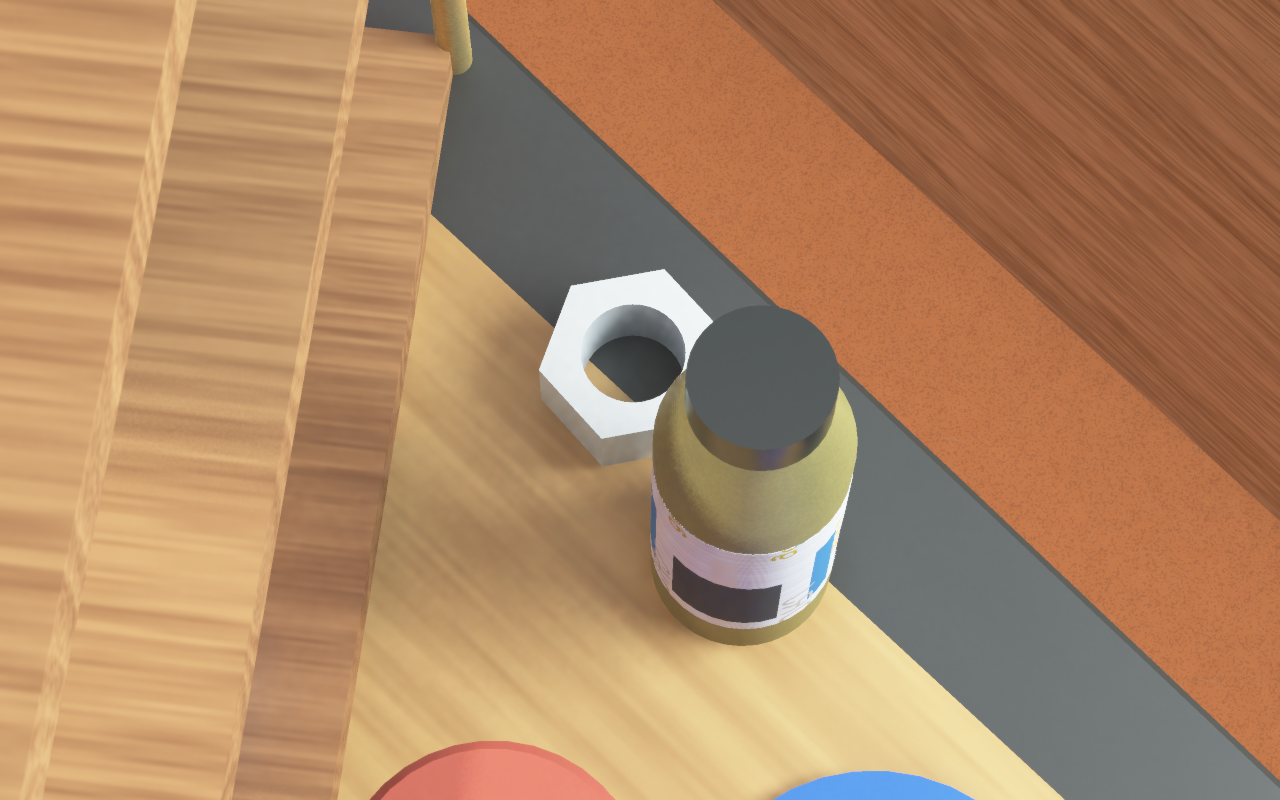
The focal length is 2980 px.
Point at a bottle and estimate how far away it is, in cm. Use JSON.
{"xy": [750, 477], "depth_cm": 59.1}
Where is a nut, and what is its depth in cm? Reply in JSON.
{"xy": [598, 325], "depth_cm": 69.8}
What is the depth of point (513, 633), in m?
0.688
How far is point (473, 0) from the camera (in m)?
1.641
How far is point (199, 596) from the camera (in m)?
0.525
